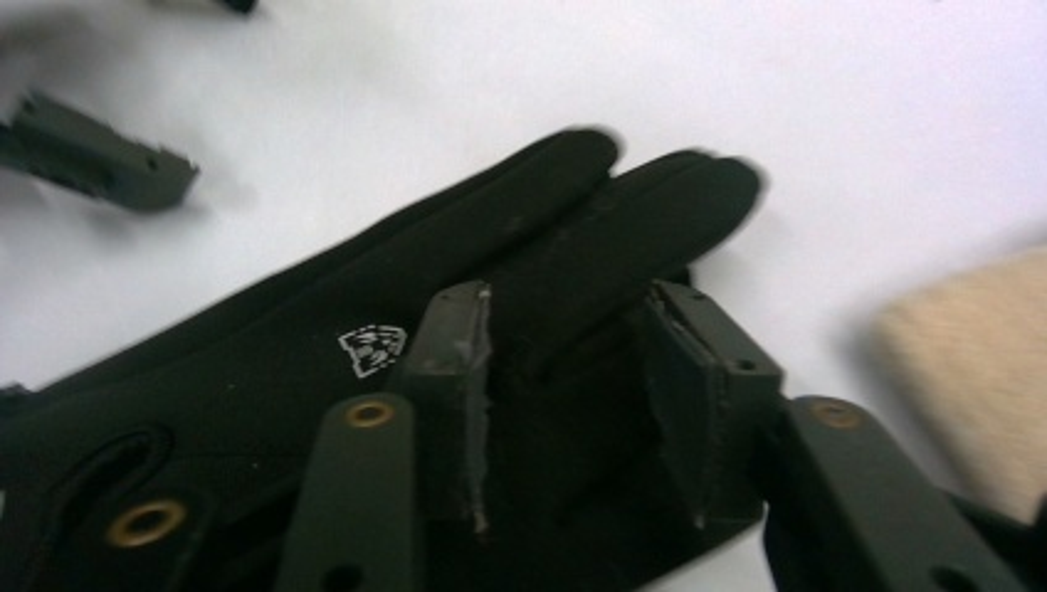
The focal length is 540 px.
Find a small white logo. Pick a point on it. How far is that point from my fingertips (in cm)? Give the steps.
Where the fingertips would meet: pixel (565, 326), depth ≈ 11.2 cm
Small white logo: pixel (374, 346), depth ≈ 12.6 cm
Forward = object depth − fingertip depth = 12.6 − 11.2 = 1.4 cm
Right of the fingertips ≈ -4.4 cm
Down from the fingertips ≈ 0.5 cm
Total distance = √(forward² + right² + down²) = √(1.4² + (-4.4)² + 0.5²) = 4.6 cm
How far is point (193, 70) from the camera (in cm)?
19.4
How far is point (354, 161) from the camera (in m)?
0.174
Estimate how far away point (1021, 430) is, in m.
0.110
